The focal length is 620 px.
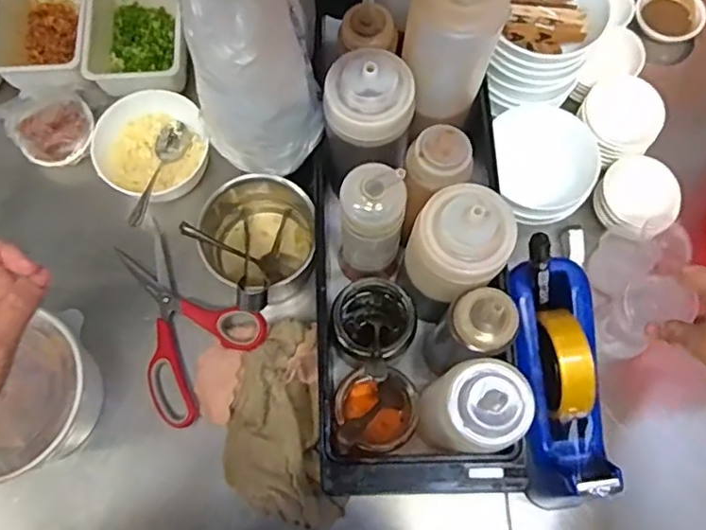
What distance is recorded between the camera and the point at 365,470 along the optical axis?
44.7 cm

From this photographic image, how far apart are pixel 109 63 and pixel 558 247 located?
48.1 centimetres

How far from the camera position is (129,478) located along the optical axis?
0.53 meters

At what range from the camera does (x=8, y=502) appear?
50.2 centimetres

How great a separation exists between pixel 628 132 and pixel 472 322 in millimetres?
302

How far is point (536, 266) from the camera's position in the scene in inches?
19.05

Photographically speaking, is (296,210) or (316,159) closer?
(316,159)

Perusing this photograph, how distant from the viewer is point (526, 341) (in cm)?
51.9

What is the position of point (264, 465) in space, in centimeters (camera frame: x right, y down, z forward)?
(-7.4, 16.5, 50.8)

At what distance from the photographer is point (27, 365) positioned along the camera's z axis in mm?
463

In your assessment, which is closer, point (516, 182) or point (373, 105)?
point (373, 105)

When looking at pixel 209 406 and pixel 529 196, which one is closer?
pixel 209 406

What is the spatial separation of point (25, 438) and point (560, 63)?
545 mm

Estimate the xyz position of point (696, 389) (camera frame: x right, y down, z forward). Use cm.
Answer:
(32.0, 11.6, 58.9)

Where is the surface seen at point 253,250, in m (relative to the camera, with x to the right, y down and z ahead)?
(-0.092, -0.013, 0.566)

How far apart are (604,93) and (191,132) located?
0.40 m

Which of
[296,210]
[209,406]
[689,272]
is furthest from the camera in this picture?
[296,210]

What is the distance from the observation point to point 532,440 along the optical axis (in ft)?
1.71

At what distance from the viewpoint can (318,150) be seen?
51.2cm

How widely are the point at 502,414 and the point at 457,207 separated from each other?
0.434 ft

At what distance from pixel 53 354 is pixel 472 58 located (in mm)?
388

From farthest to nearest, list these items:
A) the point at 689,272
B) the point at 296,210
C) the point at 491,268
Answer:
the point at 296,210
the point at 689,272
the point at 491,268

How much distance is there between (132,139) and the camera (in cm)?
58.7
